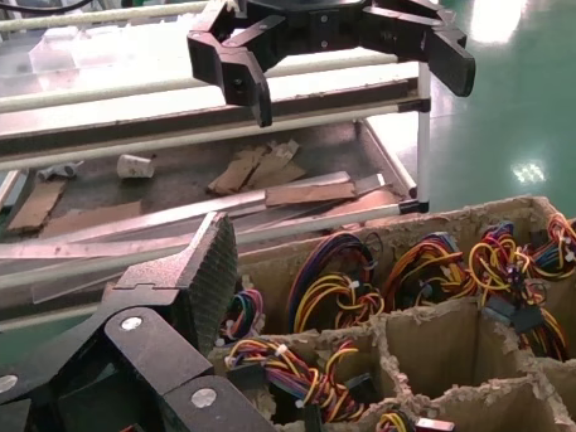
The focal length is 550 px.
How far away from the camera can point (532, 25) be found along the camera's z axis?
3974 millimetres

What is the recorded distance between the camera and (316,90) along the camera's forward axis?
1.143m

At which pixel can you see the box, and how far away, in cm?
(441, 343), 44.5 cm

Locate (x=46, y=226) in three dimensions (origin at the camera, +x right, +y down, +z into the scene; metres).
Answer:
(-0.683, 0.027, 1.700)

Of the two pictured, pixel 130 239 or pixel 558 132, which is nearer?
pixel 130 239

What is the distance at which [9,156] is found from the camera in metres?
1.195

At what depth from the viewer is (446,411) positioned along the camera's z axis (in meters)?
0.357

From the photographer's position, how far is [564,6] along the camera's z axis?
4263 millimetres

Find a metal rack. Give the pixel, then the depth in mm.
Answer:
(150, 140), 1220 mm

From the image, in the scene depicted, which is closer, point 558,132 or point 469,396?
point 469,396

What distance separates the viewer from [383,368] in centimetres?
39.4

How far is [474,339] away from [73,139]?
99.8 cm

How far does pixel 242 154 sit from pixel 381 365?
5.162 ft

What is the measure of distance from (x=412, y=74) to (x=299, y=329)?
823 mm

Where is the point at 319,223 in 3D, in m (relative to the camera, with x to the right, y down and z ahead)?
(0.090, 0.020, 1.507)

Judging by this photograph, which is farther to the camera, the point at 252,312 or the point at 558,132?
the point at 558,132

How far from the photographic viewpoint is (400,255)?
1.646ft

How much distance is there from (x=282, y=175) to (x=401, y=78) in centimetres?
70.4

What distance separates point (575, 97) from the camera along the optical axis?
2959 mm
